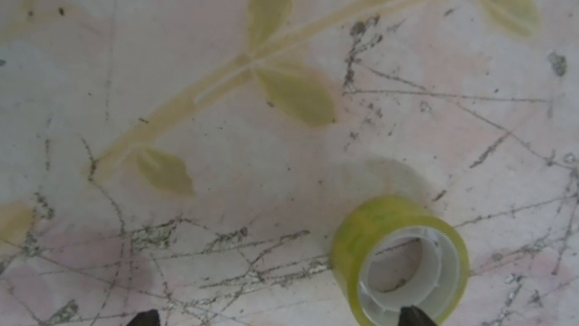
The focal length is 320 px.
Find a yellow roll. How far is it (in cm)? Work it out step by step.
Pixel: (390, 219)
Edges: (342, 290), (459, 235)
Apparent span = √((459 − 342)² + (290 − 235)²) = 129 px
Real span ≈ 4.1 cm
Depth = focal length × real span / apparent span = 320 × 4.1 / 129 = 10.2 cm
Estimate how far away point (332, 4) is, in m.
0.101
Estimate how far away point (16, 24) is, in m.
0.090
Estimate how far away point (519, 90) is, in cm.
11.6
